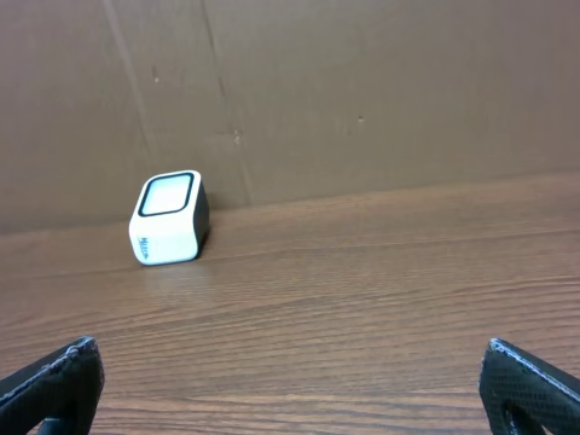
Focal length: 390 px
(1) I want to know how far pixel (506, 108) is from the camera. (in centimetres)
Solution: 54.9 centimetres
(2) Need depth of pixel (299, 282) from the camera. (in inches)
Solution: 17.4 inches
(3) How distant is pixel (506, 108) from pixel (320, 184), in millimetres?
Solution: 288 millimetres
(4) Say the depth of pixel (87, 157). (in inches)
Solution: 26.4 inches
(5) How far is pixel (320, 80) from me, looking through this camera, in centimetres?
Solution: 56.5 centimetres
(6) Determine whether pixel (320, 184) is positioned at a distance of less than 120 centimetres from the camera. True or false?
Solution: true
